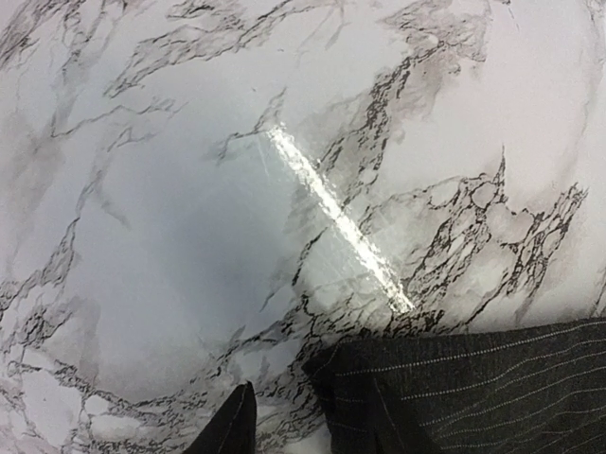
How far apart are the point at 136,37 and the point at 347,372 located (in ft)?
0.522

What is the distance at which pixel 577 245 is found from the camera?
116mm

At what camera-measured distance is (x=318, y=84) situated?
10.7cm

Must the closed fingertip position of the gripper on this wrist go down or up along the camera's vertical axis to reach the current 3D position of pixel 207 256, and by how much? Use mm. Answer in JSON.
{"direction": "up", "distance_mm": 45}

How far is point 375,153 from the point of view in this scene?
11.0 centimetres

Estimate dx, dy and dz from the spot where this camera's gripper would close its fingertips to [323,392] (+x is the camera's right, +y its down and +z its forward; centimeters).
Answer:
(0.5, 0.8, 2.1)

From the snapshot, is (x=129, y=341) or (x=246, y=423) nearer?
(x=246, y=423)

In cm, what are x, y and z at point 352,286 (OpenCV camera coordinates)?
(1.6, 1.9, 11.2)

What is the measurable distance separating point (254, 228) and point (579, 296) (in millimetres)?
157

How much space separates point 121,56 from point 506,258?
18.0 centimetres

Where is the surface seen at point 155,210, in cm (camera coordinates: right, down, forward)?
(-5.6, -0.8, 10.8)

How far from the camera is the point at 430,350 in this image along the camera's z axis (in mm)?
110

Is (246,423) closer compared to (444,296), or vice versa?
(246,423)

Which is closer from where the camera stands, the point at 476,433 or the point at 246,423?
the point at 246,423

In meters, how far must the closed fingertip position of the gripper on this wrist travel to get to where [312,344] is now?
0.023

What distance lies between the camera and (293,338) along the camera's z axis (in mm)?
112

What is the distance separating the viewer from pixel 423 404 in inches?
4.29

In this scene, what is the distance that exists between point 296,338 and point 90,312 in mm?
87

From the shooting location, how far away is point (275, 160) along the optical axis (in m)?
0.108

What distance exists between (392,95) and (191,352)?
12.3 centimetres

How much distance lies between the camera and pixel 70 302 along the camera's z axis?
10.8cm

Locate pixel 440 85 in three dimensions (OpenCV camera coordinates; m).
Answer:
(0.052, -0.058, 0.109)

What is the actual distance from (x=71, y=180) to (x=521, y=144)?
188mm

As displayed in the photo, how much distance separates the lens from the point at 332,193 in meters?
0.110

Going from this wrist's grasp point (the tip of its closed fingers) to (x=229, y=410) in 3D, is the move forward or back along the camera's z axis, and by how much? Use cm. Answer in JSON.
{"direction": "back", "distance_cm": 1.9}
